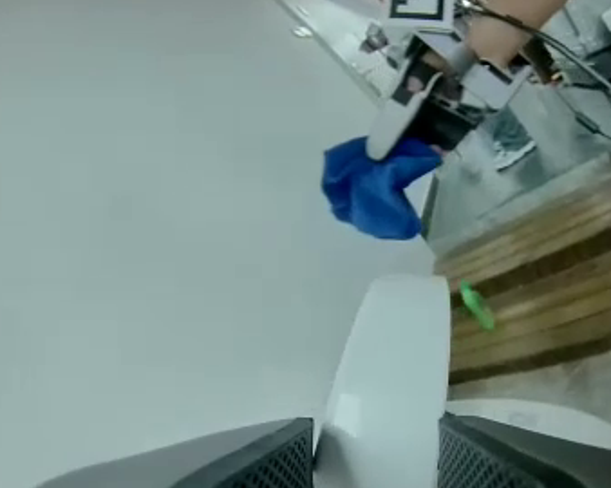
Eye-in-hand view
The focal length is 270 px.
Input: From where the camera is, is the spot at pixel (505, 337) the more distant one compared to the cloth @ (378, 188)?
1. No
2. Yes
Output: 2. Yes
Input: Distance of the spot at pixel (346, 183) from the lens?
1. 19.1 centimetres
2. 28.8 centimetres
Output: 2. 28.8 centimetres
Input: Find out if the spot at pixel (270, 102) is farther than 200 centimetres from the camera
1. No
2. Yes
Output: 1. No
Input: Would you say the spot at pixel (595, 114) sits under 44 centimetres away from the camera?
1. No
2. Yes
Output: 1. No
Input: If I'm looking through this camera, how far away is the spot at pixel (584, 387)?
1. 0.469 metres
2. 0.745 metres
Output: 1. 0.469 metres
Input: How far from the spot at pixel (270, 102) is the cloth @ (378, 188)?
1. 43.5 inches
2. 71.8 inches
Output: 1. 43.5 inches
